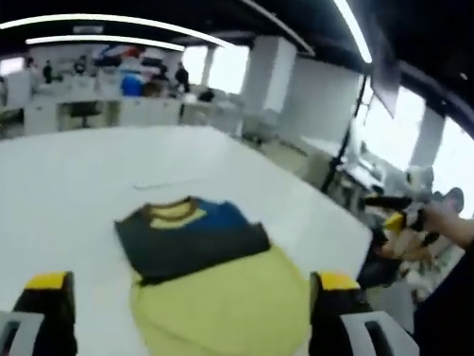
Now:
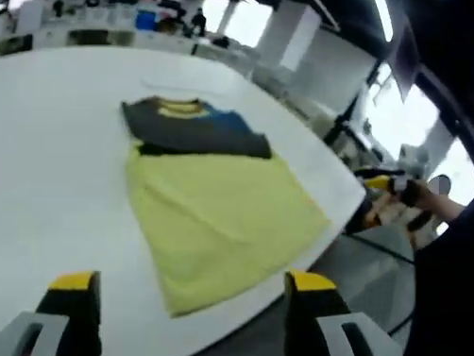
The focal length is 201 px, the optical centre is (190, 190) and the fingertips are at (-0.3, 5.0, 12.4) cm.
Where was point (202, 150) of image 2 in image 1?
[200, 266]
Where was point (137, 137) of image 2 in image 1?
[136, 270]
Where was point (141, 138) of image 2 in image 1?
[139, 272]
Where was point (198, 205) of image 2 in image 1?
[200, 332]
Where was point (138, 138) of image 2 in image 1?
[137, 271]
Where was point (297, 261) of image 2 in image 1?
out of view
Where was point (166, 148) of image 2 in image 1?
[165, 276]
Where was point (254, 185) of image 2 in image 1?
[253, 291]
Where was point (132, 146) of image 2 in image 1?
[133, 278]
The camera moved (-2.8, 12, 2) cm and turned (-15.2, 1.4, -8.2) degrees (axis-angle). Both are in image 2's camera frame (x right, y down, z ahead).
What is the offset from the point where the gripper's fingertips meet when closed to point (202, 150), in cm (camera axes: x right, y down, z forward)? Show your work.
In image 1: (200, 266)
Lens distortion: too large to triangulate
Depth by eye ≈ 36.0 cm
Right of the camera = (x - centre x) * depth / focal length = (202 - 190) * 36.0 / 201 = 2.1 cm
Down from the camera = (y - centre y) * depth / focal length = (150 - 190) * 36.0 / 201 = -7.2 cm
From the fingertips = (right, down, depth) - fingertips = (2.1, -7.2, 36.0) - (-0.3, 5.0, 12.4) = (2.4, -12.2, 23.6) cm
Would closing now pinch that exact spot? no
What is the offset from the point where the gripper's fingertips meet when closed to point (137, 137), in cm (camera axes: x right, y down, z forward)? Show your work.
In image 1: (136, 270)
Lens distortion: too large to triangulate
Depth by eye ≈ 31.9 cm
Right of the camera ≈ -8.9 cm
Down from the camera ≈ -8.8 cm
From the fingertips = (right, down, depth) - fingertips = (-8.9, -8.8, 31.9) - (-0.3, 5.0, 12.4) = (-8.6, -13.8, 19.5) cm
Would closing now pinch that exact spot? no
